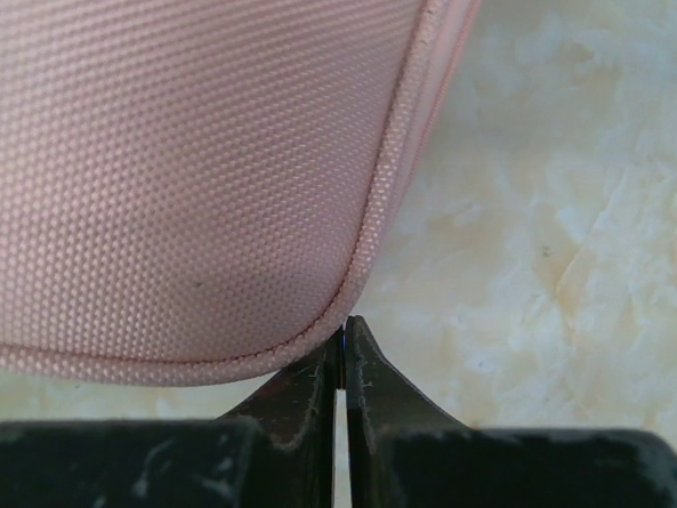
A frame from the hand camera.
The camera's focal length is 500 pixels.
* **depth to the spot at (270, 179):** 9 centimeters.
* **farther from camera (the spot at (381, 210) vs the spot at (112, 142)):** The spot at (381, 210).
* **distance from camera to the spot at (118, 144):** 9 centimeters.
